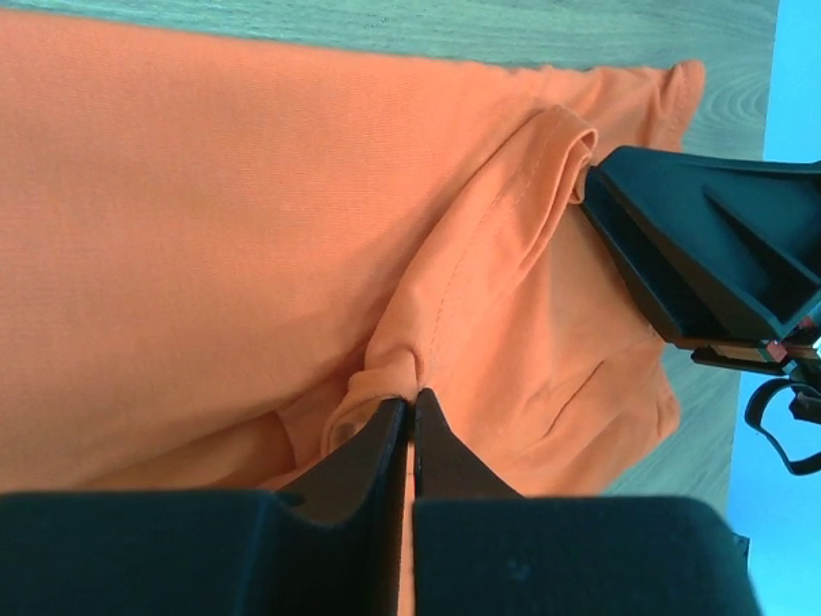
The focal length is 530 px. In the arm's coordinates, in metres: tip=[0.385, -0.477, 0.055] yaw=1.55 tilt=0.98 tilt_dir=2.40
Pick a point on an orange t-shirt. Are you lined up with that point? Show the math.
Orange t-shirt: at (258, 238)
Spot straight below the gripper: (368, 385)
Offset right in the image ≈ -0.031 m
Offset up in the image ≈ 0.045 m
Image right, in the arm's axes = (cos(yaw), sin(yaw)) = (cos(1.55), sin(1.55)) = (0.021, 1.000)
Image up, in the arm's axes = (-sin(yaw), cos(yaw)) = (-1.000, 0.021)
Move = offset right × image right + offset up × image up = -0.031 × (0.021, 1.000) + 0.045 × (-1.000, 0.021) = (-0.046, -0.030) m
Target = tip + move = (0.385, -0.477) + (-0.046, -0.030) = (0.339, -0.507) m
Length of the move = √((-0.046)² + (-0.030)²) = 0.055 m
Lined up (within 0.02 m)? 0.055 ≥ 0.02, so no
